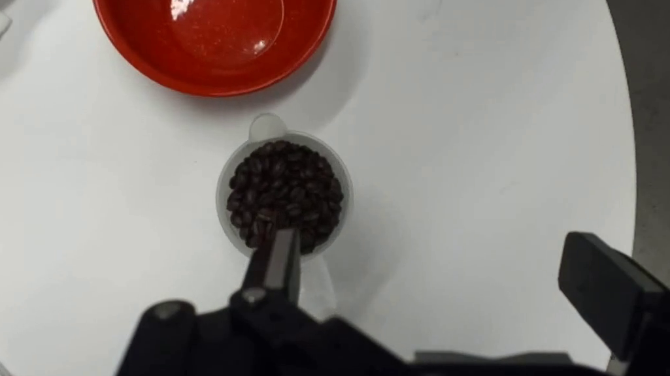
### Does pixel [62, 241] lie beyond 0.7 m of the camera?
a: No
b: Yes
a: No

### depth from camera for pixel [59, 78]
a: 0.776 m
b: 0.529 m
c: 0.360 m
c: 0.360 m

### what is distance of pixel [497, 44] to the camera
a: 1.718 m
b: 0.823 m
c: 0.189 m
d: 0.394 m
d: 0.394 m

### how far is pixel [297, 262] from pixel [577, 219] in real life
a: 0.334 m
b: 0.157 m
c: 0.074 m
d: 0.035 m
a: 0.334 m

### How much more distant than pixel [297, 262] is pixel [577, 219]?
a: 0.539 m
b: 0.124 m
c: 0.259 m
c: 0.259 m

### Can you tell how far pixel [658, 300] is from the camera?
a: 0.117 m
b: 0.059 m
a: 0.117 m

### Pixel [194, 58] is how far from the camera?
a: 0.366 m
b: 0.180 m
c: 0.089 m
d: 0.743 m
a: 0.366 m

